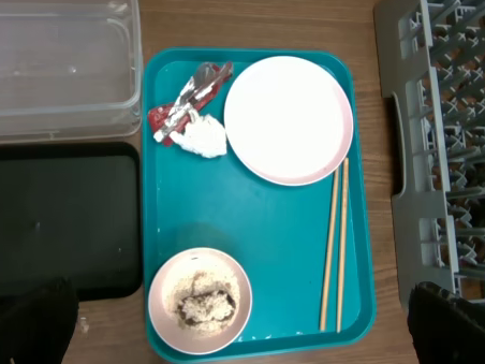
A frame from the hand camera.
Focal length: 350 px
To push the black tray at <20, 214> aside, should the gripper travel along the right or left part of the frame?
Left
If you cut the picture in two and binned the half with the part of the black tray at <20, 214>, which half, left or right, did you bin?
Left
